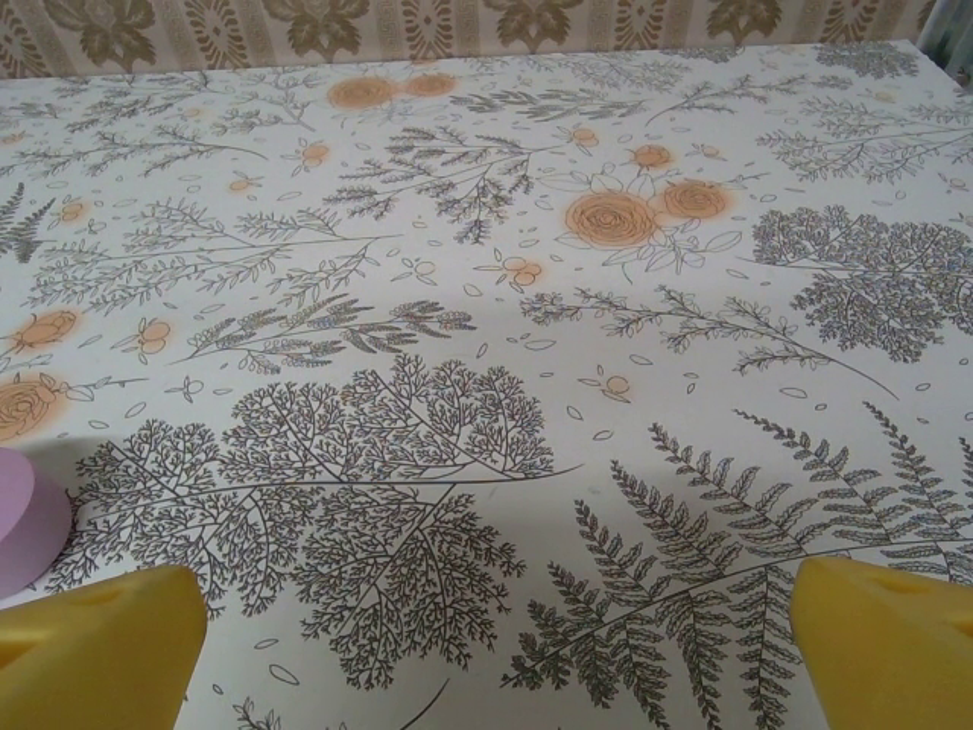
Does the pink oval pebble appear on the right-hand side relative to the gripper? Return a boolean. False
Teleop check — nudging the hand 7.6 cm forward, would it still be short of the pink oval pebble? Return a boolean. False
